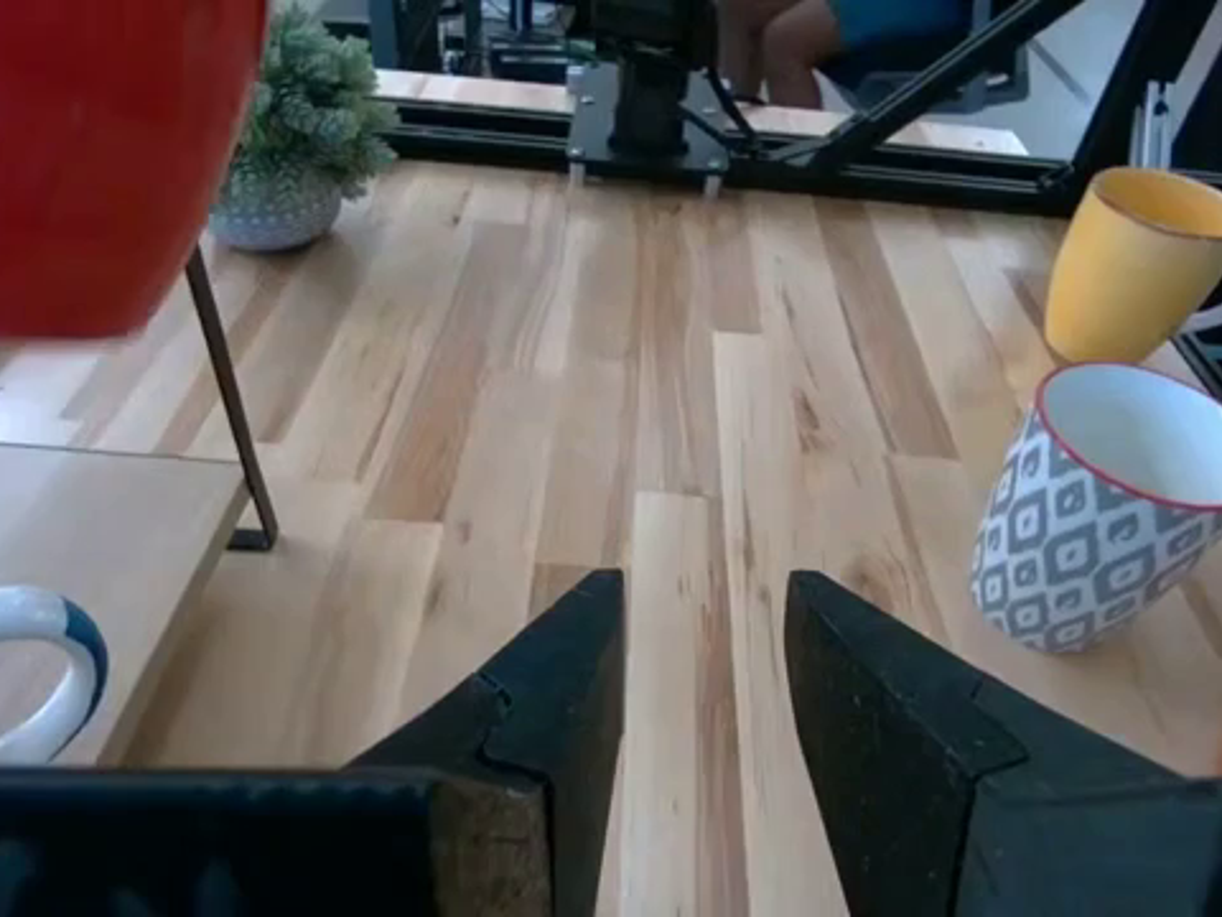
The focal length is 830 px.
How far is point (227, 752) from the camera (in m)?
0.30
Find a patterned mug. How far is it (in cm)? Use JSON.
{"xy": [1121, 492], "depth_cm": 28.7}
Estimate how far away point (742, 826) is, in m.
0.29
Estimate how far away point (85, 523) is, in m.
0.31
